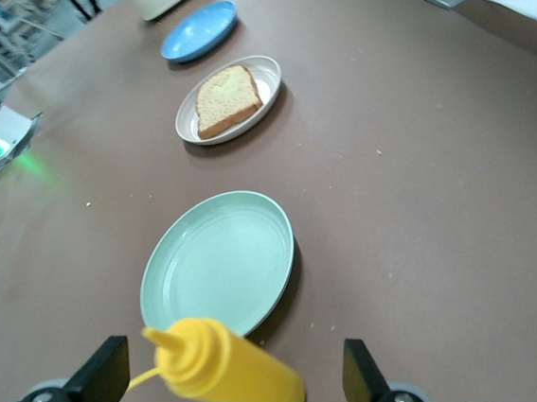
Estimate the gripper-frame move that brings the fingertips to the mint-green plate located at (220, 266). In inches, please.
It's 1.5 inches left, 1.3 inches down and 10.4 inches forward.
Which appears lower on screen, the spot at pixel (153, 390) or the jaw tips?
In the picture, the spot at pixel (153, 390) appears lower than the jaw tips.
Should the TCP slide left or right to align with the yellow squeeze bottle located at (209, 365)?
Hmm, left.
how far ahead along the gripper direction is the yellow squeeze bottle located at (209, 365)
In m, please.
It's 0.037 metres.
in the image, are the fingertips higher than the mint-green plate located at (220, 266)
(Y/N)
N.
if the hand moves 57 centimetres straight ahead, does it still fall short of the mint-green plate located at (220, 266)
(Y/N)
N
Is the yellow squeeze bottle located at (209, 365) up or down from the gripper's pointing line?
The gripper should go down.
